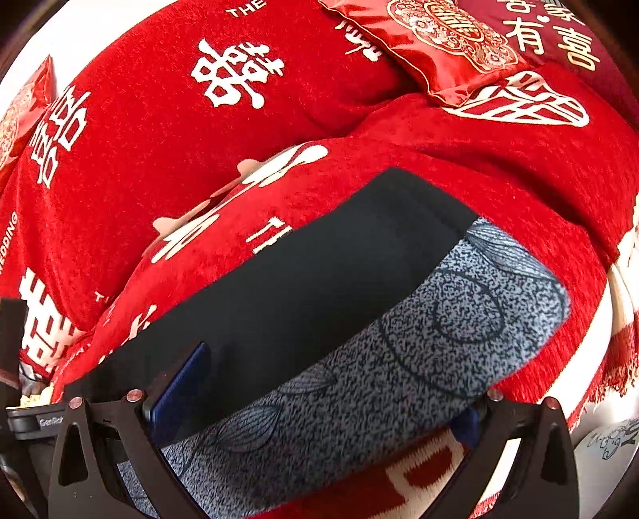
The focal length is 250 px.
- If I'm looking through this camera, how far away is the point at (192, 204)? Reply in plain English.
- Roughly 413 mm.
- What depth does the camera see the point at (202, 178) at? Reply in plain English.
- The depth is 391 mm.
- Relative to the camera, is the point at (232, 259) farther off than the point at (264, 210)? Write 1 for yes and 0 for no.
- 0
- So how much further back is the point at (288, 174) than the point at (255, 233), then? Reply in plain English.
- 90 mm farther.
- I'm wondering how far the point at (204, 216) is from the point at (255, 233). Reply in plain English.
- Close to 234 mm.
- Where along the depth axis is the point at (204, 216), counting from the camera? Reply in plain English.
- The depth is 414 mm.
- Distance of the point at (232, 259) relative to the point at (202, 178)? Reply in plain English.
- They're about 261 mm apart.
